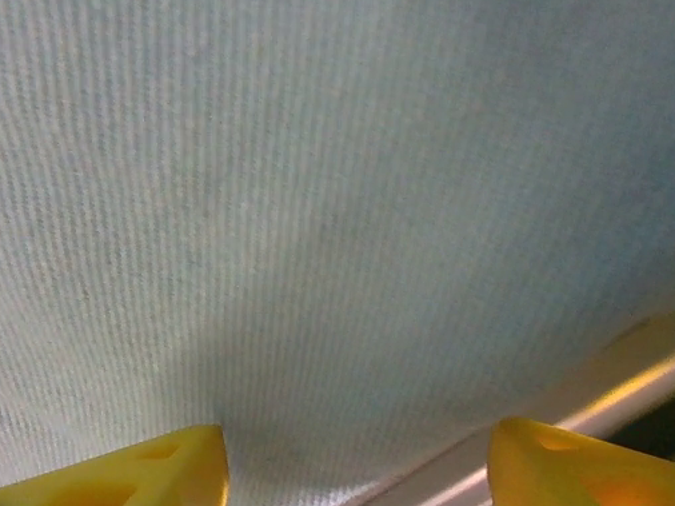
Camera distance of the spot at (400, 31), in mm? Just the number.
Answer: 54
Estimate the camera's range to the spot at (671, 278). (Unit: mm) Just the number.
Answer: 72
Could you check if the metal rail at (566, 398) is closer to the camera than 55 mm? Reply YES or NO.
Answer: NO
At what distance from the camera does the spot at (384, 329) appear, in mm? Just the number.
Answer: 80
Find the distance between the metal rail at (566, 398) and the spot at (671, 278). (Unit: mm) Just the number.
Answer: 31
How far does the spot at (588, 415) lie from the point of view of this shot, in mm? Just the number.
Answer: 95
